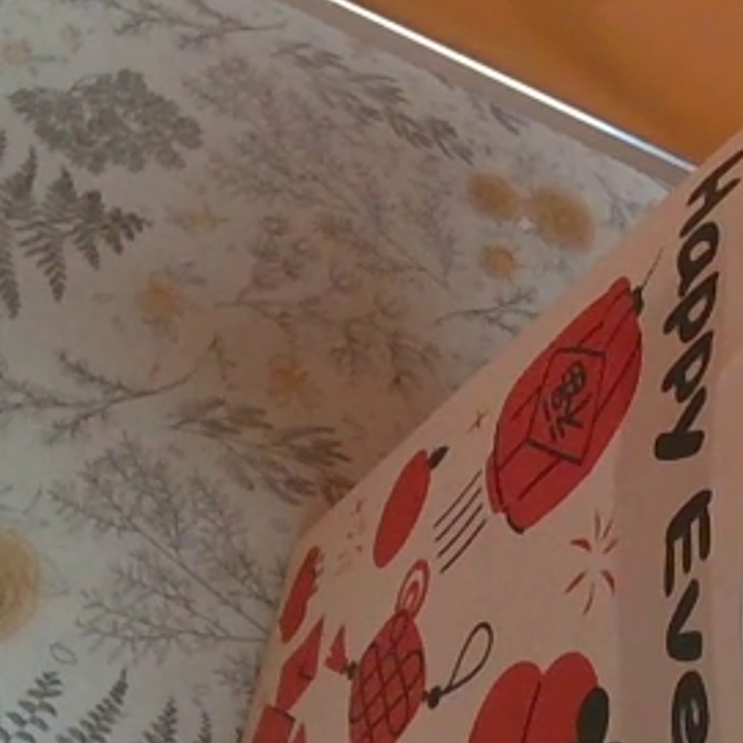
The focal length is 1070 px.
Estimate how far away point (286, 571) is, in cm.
39.7
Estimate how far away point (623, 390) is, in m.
0.210
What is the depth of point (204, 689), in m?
0.364
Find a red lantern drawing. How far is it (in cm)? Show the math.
Pixel: (566, 404)
Endpoints: (497, 511), (640, 296)
Span in pixels = √((640 − 497)² + (511 − 296)²) = 258 px
Real span ≈ 5.9 cm
Depth = focal length × real span / span in pixels = 1070 × 5.9 / 258 = 24.5 cm
